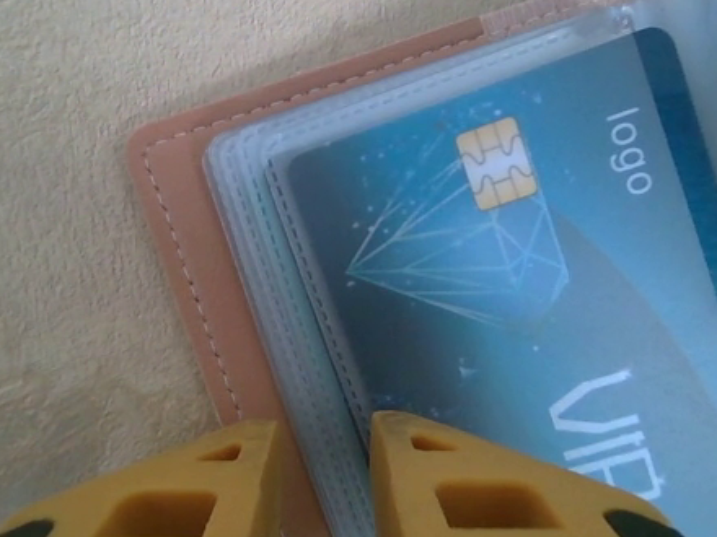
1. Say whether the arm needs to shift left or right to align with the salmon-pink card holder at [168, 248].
I'm going with left.
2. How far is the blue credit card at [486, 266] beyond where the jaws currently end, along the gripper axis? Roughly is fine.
Estimated 1 centimeter.
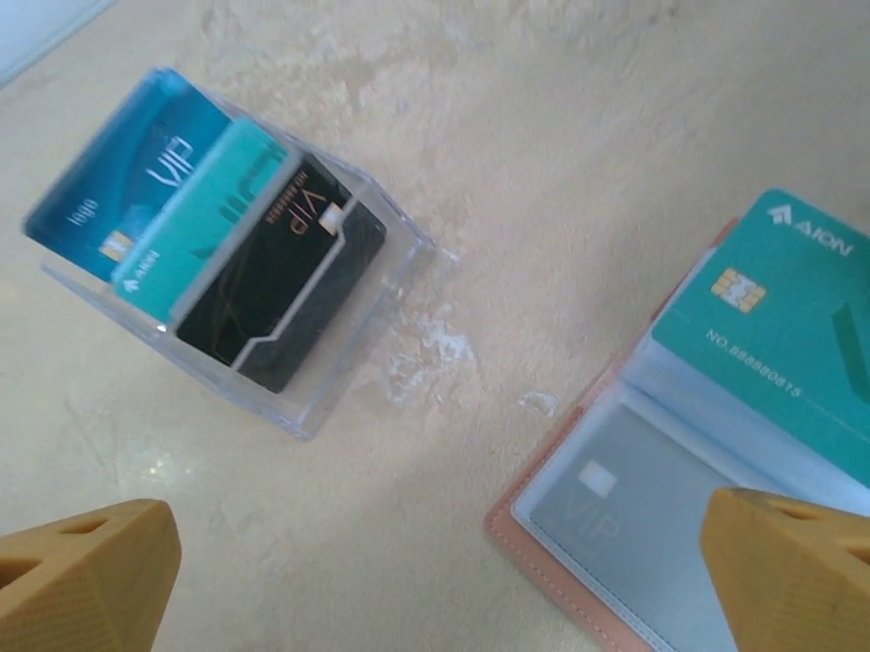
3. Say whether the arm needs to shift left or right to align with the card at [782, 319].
I'm going with right.
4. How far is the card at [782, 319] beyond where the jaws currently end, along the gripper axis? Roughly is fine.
Estimated 5 centimeters.
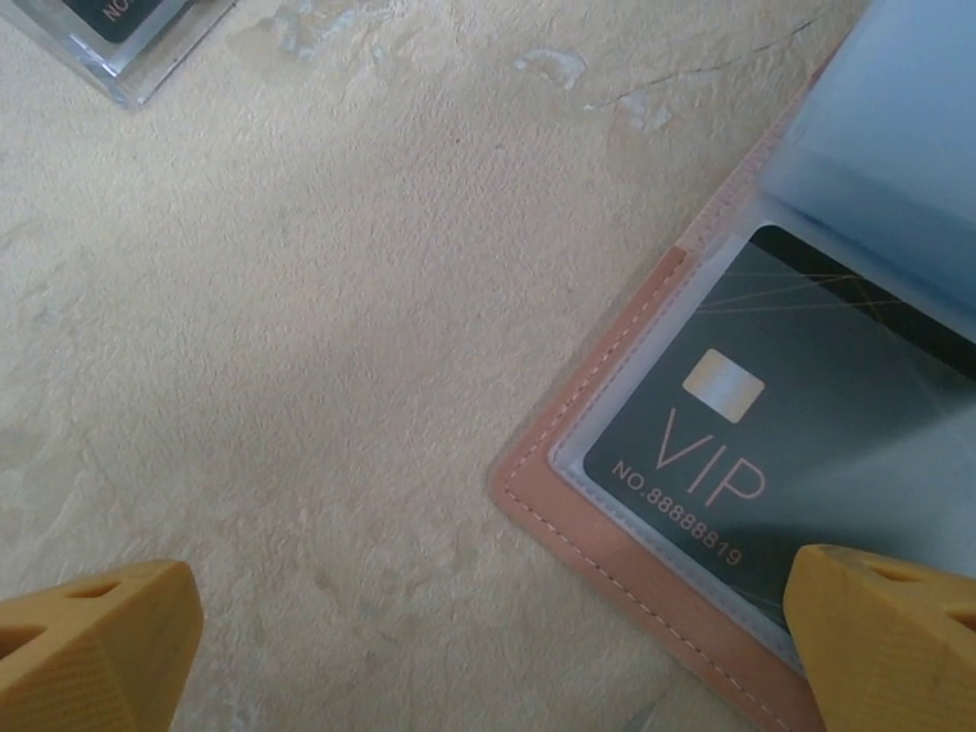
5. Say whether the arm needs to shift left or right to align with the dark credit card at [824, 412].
I'm going with right.
